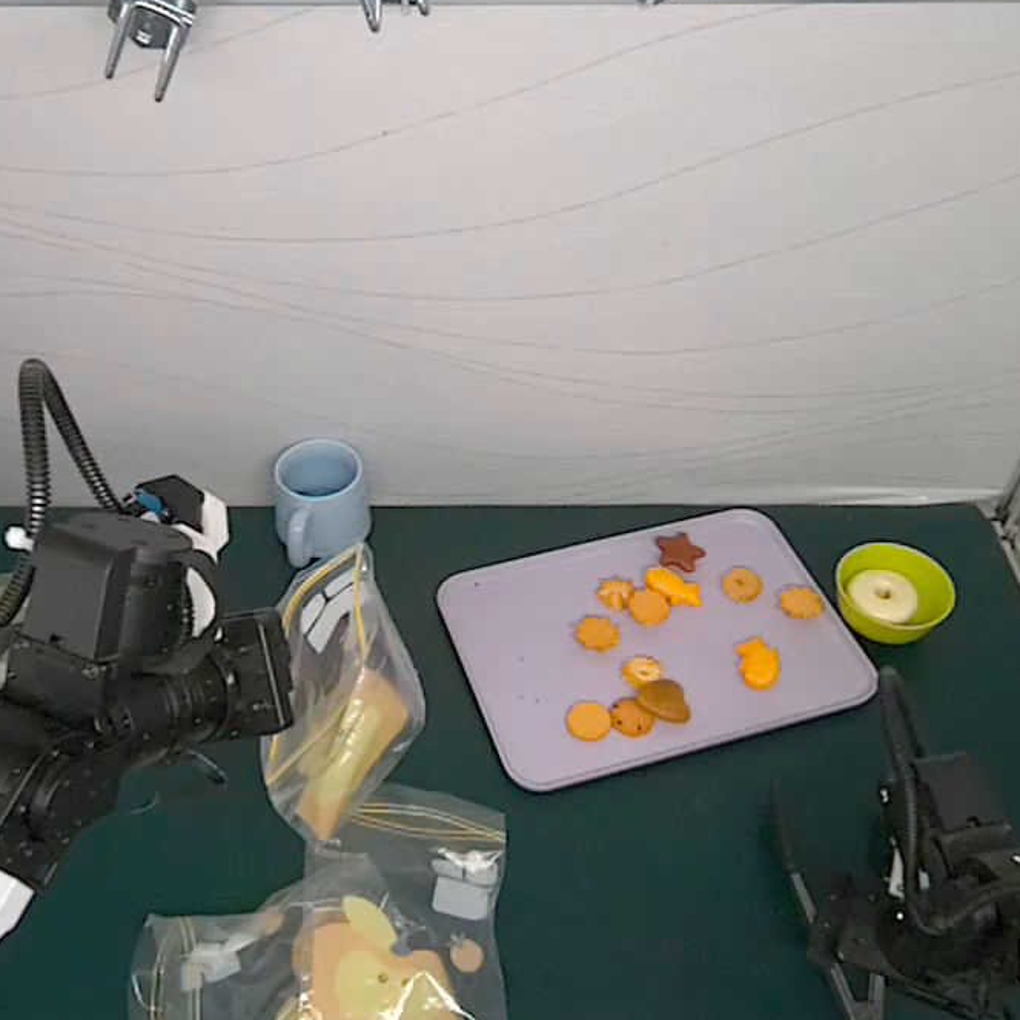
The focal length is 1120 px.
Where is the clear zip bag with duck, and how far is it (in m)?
(334, 970), 0.861 m
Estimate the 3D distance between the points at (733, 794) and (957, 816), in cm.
31.7
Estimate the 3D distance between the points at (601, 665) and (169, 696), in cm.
62.0
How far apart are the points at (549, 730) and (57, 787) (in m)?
0.658
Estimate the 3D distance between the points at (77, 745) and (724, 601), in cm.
83.1
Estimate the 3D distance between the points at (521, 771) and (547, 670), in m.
0.117
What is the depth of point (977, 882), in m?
0.630
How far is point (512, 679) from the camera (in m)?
1.094
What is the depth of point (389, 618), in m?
0.827
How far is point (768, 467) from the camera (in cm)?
119.2
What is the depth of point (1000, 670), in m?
1.120
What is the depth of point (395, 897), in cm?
91.1
